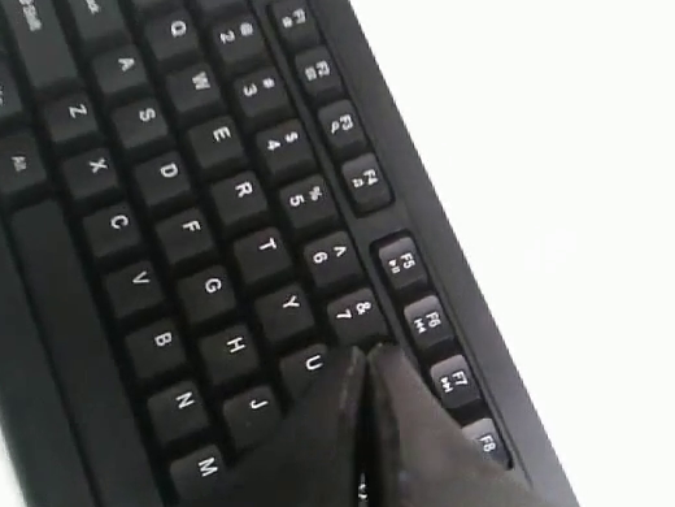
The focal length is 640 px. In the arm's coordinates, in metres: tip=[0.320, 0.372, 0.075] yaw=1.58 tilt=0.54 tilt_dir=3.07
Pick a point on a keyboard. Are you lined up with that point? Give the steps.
Keyboard: pixel (177, 220)
Spot straight below the gripper: (346, 404)
Error right in the picture ≈ -0.052 m
Error up in the picture ≈ 0.052 m
Picture right, in the arm's axes = (cos(yaw), sin(yaw)) = (cos(1.58), sin(1.58)) = (-0.009, 1.000)
Picture up, in the arm's axes = (-sin(yaw), cos(yaw)) = (-1.000, -0.009)
Move = error right · picture right + error up · picture up = -0.052 · (-0.009, 1.000) + 0.052 · (-1.000, -0.009) = (-0.052, -0.052) m
Goal = tip + move = (0.320, 0.372) + (-0.052, -0.052) = (0.268, 0.320) m
Distance to move = √((-0.052)² + (-0.052)²) = 0.074 m
Lined up (within 0.02 m)? 0.074 ≥ 0.02, so no
